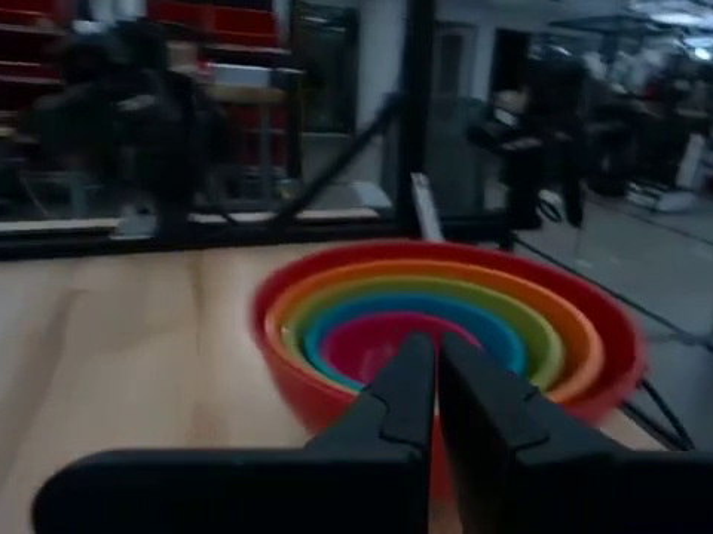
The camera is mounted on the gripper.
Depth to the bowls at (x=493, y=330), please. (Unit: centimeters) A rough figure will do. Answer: About 36 centimetres.
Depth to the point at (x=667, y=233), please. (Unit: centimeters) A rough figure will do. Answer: About 387 centimetres.
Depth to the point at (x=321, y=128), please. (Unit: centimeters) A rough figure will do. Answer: About 539 centimetres.
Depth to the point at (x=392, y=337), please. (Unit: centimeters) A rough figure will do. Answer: About 39 centimetres.
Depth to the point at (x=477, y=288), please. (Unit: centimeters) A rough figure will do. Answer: About 40 centimetres.
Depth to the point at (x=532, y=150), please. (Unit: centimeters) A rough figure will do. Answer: About 77 centimetres.
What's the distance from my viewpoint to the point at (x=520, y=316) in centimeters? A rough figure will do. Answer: About 36 centimetres.
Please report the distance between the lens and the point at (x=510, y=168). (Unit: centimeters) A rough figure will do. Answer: About 85 centimetres.
